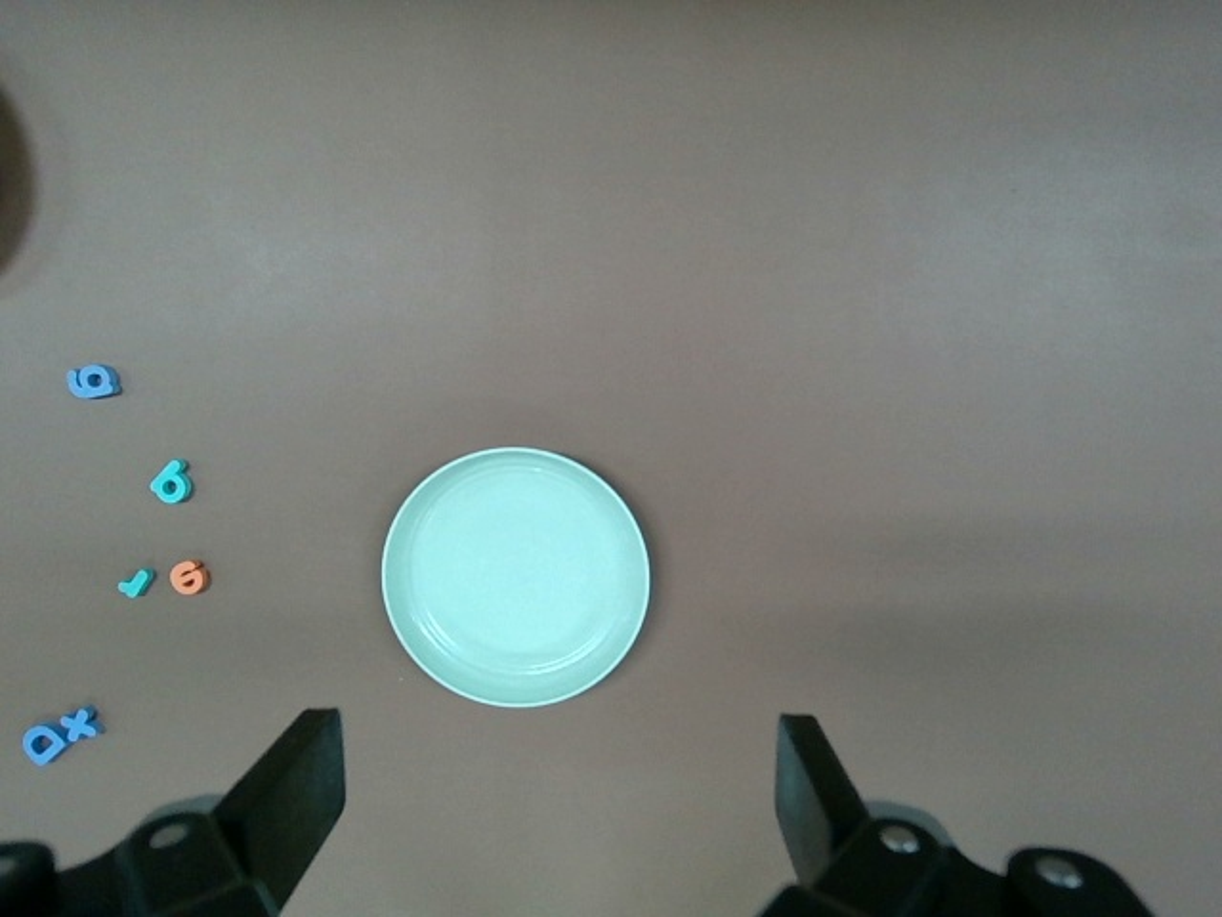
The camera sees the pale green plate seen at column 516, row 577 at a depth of 566mm.
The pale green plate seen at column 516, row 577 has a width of 200mm.
